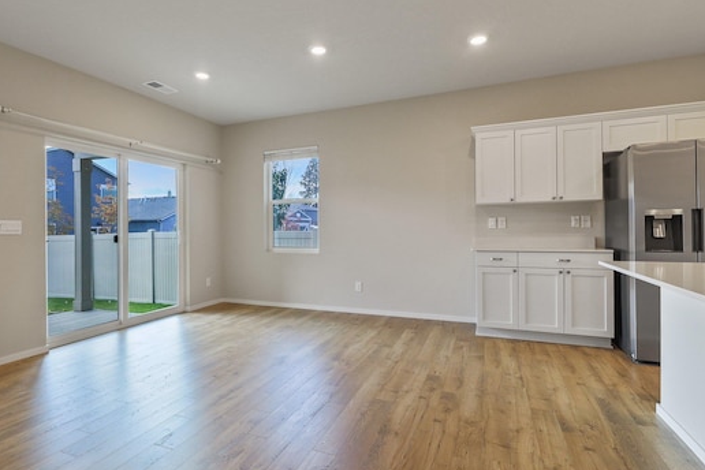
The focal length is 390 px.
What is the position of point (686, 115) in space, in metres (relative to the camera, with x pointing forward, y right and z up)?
(3.63, 2.96, 1.08)

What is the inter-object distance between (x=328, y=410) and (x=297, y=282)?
313 centimetres

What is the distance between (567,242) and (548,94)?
162cm

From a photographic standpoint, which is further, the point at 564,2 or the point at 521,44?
the point at 521,44

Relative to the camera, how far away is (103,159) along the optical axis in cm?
406

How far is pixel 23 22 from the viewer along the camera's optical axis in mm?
2745

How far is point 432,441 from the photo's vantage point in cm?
211

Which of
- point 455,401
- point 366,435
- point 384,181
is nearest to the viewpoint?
point 366,435

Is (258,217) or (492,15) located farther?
(258,217)

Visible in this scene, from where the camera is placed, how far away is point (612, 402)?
8.67 feet

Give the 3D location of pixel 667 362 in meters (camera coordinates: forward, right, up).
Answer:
(2.41, 1.81, -0.73)

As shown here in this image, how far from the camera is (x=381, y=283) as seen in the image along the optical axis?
5.04 meters

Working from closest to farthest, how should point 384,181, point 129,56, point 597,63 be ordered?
point 129,56, point 597,63, point 384,181

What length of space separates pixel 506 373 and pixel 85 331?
13.3 feet

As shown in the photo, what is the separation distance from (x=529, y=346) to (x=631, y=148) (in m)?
1.99

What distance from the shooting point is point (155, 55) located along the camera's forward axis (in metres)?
3.39

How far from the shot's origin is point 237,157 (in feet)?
18.9

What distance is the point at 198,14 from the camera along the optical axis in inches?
109

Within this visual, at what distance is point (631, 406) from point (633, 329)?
3.72 ft

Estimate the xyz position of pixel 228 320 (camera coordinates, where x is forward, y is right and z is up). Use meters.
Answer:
(4.69, -1.54, -1.05)

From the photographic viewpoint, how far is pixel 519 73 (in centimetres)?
416

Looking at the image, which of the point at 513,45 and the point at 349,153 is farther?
the point at 349,153

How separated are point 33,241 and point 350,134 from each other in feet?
12.1
